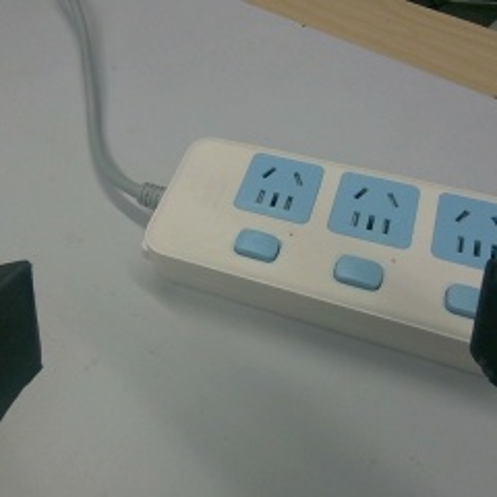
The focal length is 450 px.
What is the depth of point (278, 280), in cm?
18.0
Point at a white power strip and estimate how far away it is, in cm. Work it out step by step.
Location: (351, 247)
Edge pixels: (332, 327), (378, 172)
Span in pixels = √((378 - 332)² + (327 - 172)²) = 162 px
True span ≈ 7.3 cm
Depth = focal length · true span / span in pixels = 450 · 7.3 / 162 = 20.3 cm
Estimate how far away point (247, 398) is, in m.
0.185
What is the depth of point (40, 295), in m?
0.220
